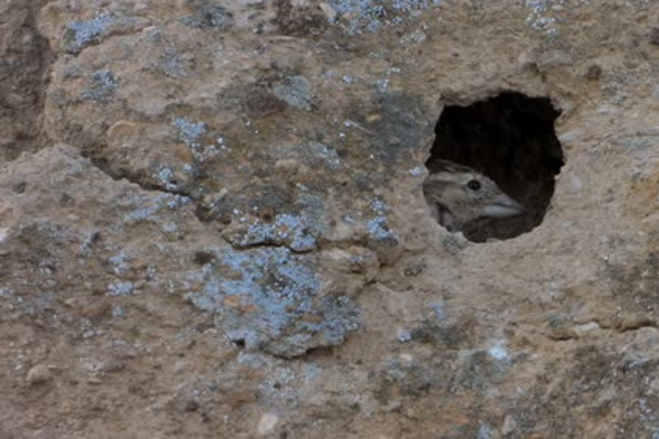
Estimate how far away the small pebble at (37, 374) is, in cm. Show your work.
Opposite edges: (26, 374), (52, 374)
True size ≈ 6.0 cm
Size in pixels = 52 − 26 = 26 px
Focal length ≈ 1460 px
Depth = focal length × true size / size in pixels = 1460 × 6.0 / 26 = 336.9 cm
